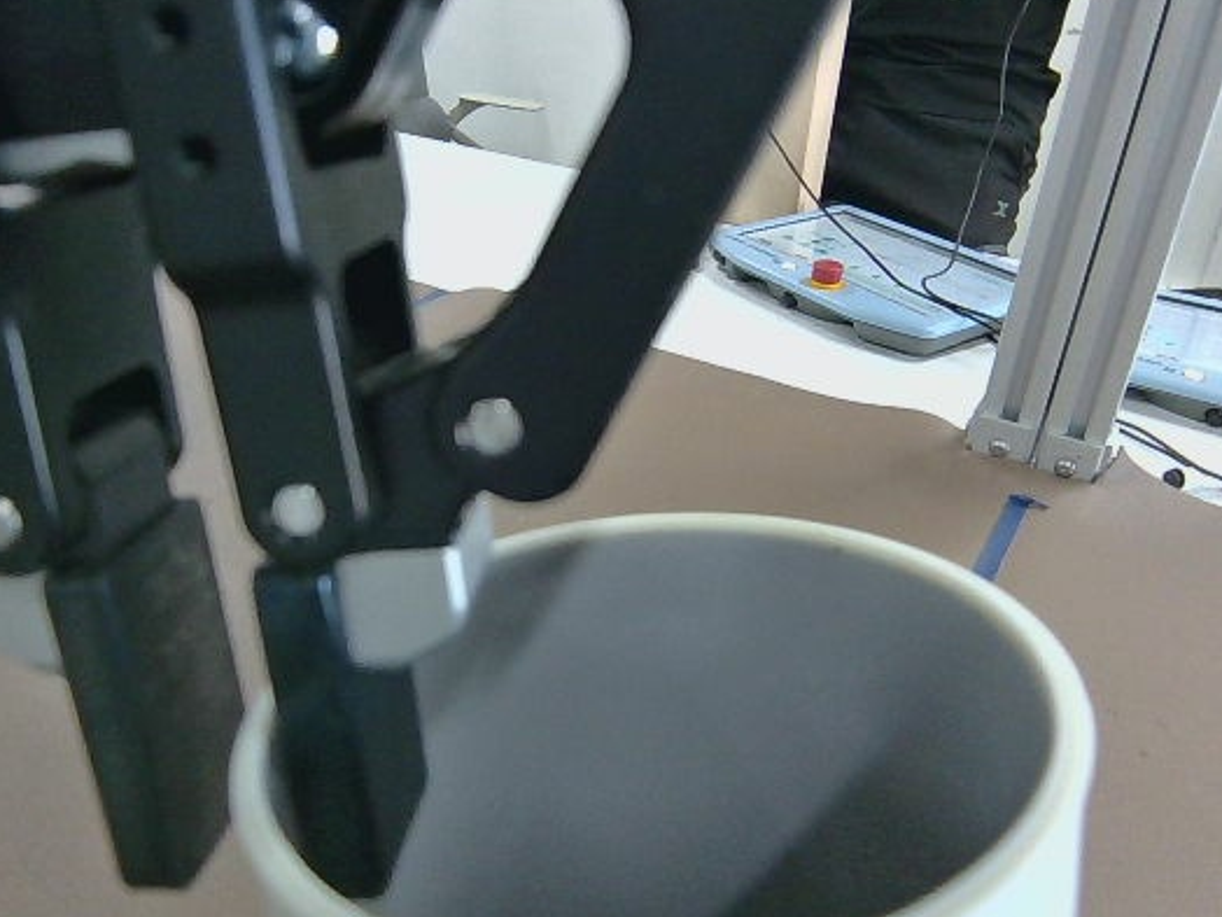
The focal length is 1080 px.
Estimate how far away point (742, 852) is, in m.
0.153
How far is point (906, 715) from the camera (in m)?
0.135
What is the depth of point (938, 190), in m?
1.403
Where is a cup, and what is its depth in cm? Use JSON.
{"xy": [745, 752], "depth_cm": 15.0}
